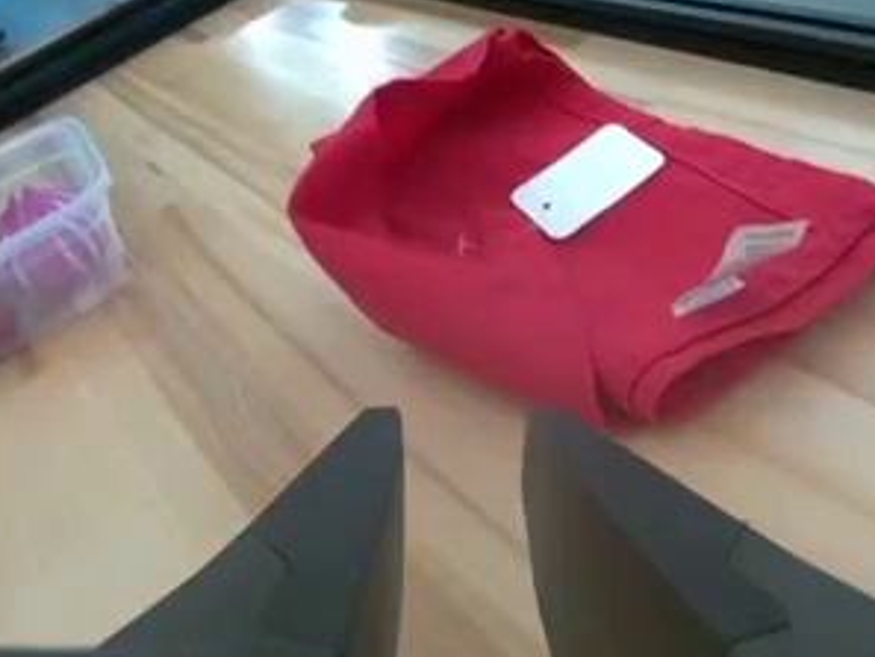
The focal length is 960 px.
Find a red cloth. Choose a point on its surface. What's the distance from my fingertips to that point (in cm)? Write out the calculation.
Where the fingertips would meet: at (475, 438), depth ≈ 10.9 cm
Red cloth: at (540, 310), depth ≈ 29.0 cm
Forward = object depth − fingertip depth = 29.0 − 10.9 = 18.1 cm
Right of the fingertips ≈ 3.7 cm
Down from the fingertips ≈ -0.8 cm
Total distance = √(forward² + right² + down²) = √(18.1² + 3.7² + (-0.8)²) = 18.5 cm
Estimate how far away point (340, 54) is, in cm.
57.9
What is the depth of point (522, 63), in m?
0.40
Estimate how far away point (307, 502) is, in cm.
8.0
